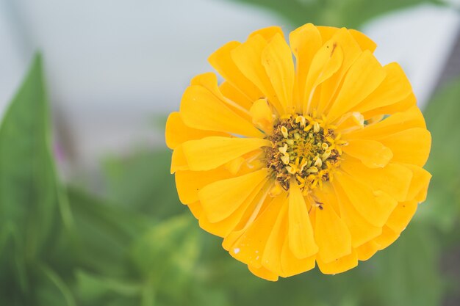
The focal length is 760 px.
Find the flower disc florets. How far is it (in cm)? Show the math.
Pixel: (303, 151)
Edges: (267, 159), (345, 141)
Apparent span = sqrt((345 - 267)^2 + (159 - 141)^2) = 80 px
True span: about 2.3 cm
Distance = focal length * true span / apparent span = 760 * 2.3 / 80 = 21.8 cm
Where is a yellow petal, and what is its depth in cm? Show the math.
Pixel: (303, 56)
Edges: (297, 111), (307, 23)
Apparent span = sqrt((307 - 297)^2 + (111 - 23)^2) = 89 px
True span: about 2.3 cm
Distance = focal length * true span / apparent span = 760 * 2.3 / 89 = 19.6 cm
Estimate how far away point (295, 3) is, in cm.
32.6
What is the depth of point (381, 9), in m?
0.318
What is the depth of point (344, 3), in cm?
31.5
